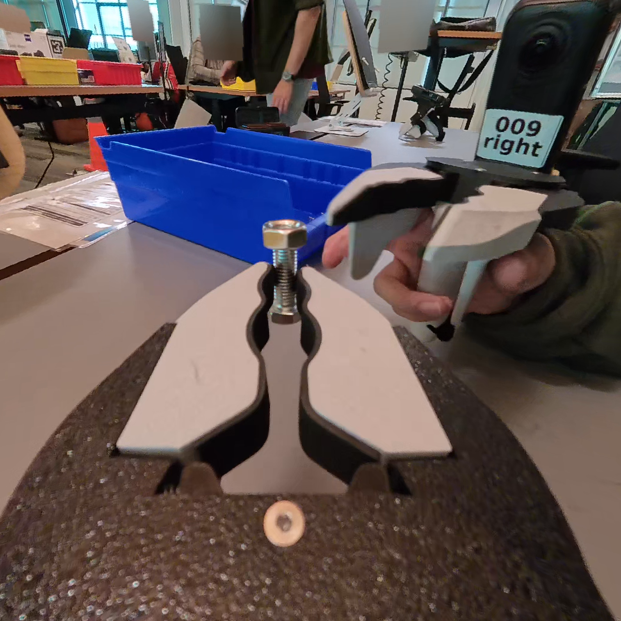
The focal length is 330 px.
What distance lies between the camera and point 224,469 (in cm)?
7.1

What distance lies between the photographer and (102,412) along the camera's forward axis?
67mm

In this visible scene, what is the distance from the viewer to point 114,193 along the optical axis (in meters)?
0.511

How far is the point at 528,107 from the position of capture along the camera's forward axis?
0.629ft

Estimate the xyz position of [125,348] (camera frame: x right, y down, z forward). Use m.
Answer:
(-0.142, 0.029, 0.242)

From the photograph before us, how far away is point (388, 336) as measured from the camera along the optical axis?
0.092 meters

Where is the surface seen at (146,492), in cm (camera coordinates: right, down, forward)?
(-2.8, 3.1, 5.6)

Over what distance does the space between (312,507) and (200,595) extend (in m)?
0.018

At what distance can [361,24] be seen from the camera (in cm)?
110.4

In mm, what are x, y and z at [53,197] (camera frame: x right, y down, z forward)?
(-398, -174, 471)

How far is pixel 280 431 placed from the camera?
20.3 cm

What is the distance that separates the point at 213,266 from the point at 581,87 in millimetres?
312

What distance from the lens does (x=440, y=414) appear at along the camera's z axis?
0.239ft

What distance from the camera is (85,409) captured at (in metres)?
0.067

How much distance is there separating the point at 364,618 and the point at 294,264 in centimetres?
10.7

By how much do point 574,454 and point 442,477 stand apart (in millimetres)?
211

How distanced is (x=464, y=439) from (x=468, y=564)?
2.4cm

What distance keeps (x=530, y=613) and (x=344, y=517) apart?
24 mm
